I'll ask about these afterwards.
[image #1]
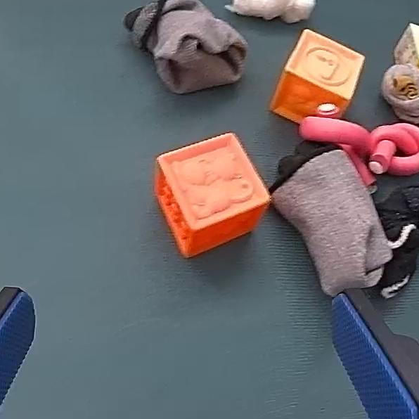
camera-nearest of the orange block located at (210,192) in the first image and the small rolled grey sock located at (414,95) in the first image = the orange block
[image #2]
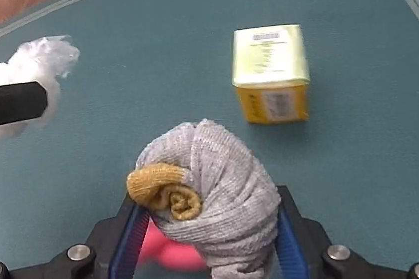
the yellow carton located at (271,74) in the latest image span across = 0.048 meters
